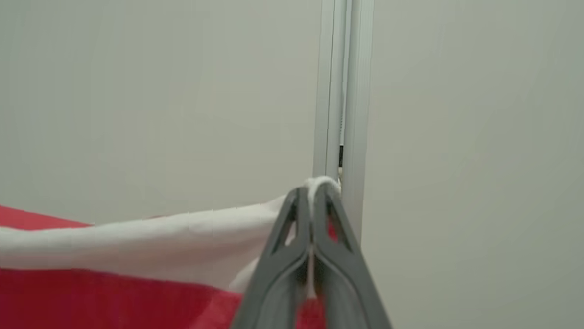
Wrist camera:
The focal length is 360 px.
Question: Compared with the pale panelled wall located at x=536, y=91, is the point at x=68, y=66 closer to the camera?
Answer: no

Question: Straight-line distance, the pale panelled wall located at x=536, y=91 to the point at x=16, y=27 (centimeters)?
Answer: Somewhere around 84.7 centimeters.

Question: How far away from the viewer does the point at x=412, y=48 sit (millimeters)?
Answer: Estimated at 484 millimeters.

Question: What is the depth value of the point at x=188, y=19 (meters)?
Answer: 0.563 meters or so.

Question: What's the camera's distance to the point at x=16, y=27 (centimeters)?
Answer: About 66.4 centimeters from the camera.

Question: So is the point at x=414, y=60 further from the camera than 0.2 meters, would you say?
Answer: yes

